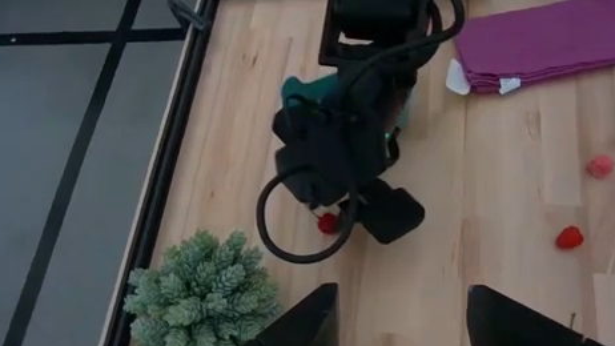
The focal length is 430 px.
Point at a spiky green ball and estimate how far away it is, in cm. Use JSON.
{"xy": [203, 304], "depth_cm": 37.3}
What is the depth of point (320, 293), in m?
0.100
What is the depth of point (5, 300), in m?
1.503
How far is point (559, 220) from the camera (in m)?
0.486
